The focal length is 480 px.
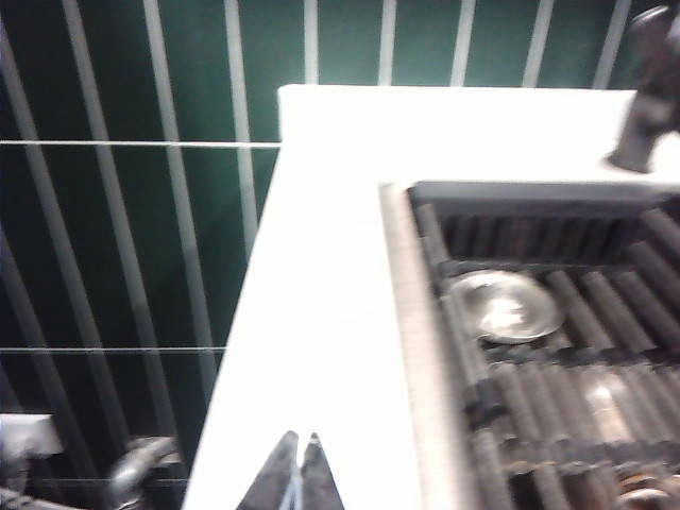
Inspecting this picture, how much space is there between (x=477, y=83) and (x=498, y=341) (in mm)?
297

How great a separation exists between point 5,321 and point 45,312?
61 millimetres

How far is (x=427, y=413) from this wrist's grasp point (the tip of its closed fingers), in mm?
130

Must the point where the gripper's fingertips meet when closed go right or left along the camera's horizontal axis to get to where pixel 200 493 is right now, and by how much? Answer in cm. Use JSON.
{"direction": "left", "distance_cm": 4.6}

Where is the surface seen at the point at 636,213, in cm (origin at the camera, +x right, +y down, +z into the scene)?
(24.3, -3.6, 40.9)

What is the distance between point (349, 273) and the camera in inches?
11.97

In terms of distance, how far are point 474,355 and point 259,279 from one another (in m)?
0.134

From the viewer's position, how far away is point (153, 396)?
0.738 metres

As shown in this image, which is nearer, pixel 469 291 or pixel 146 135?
pixel 469 291

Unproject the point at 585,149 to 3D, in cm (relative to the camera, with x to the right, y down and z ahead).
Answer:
(25.5, -11.5, 52.3)

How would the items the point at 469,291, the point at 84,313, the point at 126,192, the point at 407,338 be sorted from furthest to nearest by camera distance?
the point at 84,313
the point at 126,192
the point at 469,291
the point at 407,338

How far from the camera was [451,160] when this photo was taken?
0.488 meters

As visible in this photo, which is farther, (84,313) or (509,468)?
(84,313)

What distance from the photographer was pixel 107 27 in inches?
19.02

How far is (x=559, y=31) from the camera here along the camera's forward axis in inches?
19.29

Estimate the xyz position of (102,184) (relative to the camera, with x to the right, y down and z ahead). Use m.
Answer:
(-0.288, -0.084, 0.567)

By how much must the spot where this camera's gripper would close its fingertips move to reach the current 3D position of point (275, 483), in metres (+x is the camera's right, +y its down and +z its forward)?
(-0.003, 0.000, -0.015)

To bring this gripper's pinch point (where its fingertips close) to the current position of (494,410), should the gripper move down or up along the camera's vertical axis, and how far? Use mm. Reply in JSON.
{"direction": "down", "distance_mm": 34}

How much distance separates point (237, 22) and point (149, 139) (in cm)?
16.2

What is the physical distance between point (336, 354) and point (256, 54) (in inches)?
14.71

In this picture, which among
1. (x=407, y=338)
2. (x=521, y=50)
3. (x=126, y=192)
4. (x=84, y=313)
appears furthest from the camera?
(x=84, y=313)

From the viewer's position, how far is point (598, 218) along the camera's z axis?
1.354 ft

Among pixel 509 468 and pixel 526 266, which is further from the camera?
pixel 526 266

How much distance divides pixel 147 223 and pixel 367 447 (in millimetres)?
486

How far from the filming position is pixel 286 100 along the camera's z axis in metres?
0.512

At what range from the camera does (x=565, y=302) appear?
0.409 m

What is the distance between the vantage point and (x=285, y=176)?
43.9 cm
